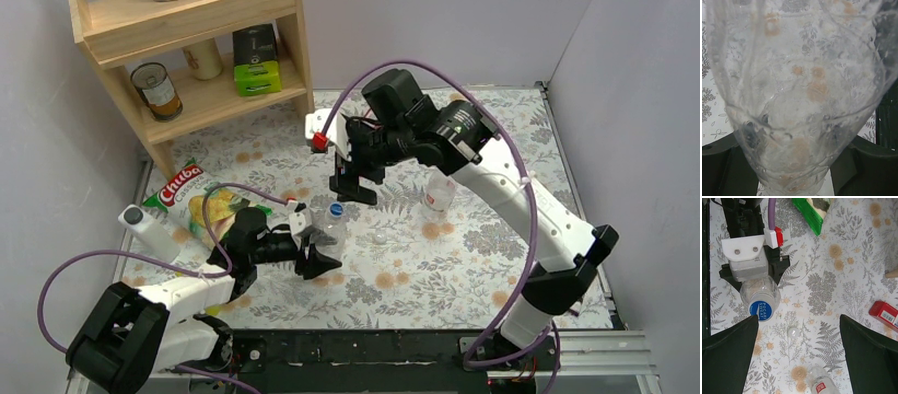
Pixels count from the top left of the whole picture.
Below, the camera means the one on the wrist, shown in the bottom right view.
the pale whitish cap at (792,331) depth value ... 44.2 centimeters.
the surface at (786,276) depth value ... 44.1 centimeters.
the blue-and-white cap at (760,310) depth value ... 17.8 centimeters.
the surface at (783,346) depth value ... 44.7 centimeters.
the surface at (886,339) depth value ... 8.8 centimeters.
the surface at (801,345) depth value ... 45.5 centimeters.
